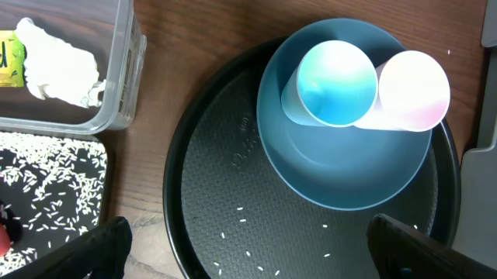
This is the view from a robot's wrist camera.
<question>If you cropped inward from the right edge of this photo, which would be cut off first, the white tissue or the light-blue cup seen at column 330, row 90?</question>
<answer>the light-blue cup</answer>
<question>To move the light-blue cup onto the spot of the white tissue by the shortest path, which way does it go in the image, left or right?</question>
<answer>left</answer>
